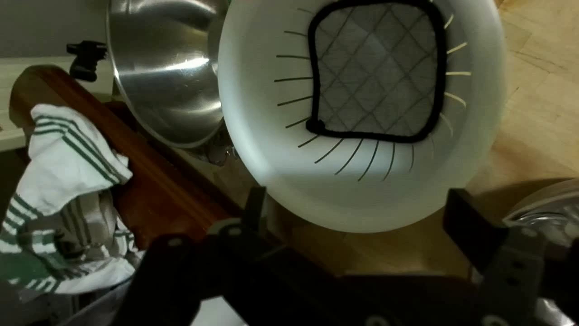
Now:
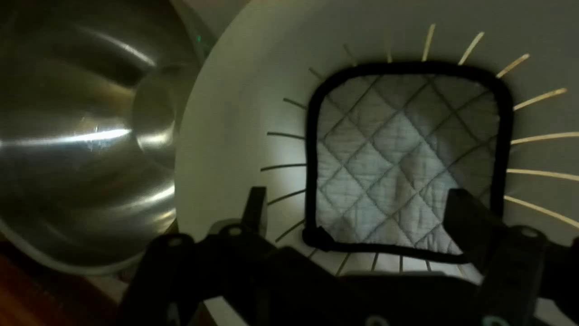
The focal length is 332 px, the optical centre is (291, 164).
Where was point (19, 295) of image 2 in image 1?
[155, 158]
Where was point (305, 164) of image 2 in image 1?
[311, 77]
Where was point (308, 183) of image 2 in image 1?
[314, 91]
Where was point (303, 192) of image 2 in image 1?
[310, 97]
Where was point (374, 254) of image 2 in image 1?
[360, 140]
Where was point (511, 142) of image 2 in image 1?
[447, 52]
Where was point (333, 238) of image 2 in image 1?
[329, 128]
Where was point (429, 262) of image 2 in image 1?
[394, 144]
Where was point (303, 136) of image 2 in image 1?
[308, 57]
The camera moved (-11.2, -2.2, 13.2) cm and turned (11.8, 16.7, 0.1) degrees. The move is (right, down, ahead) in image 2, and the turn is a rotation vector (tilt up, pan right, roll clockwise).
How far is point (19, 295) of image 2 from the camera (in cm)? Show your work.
Match in image 1: (155, 158)
Lens distortion: small
With the camera's turn undone = (155, 158) rotated by (-11.8, -16.7, -0.1) degrees = (18, 234)
Disparity in y = 234 - 295 = -61 px
Pixels from centre = 234 - 164 = 70 px
Depth = (focal length * move down - pixels from centre * move ahead) / disparity = (332 * (-2.2) - 70 * 13.2) / (-61) = (-730.4 - 924) / (-61) = -1654.4 / (-61) = 27.1 cm
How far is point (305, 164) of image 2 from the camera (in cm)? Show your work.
Match in image 1: (311, 77)
Lens distortion: small
With the camera's turn undone = (311, 77) rotated by (-11.8, -16.7, -0.1) degrees = (213, 147)
Disparity in x = 213 - 305 = -92 px
Pixels from centre = 213 - 291 = -78 px
Depth = (focal length * move right - pixels from centre * move ahead) / disparity = (332 * (-11.2) - (-78) * 13.2) / (-92) = (-3718.4 - (-1029.6)) / (-92) = -2688.8 / (-92) = 29.2 cm
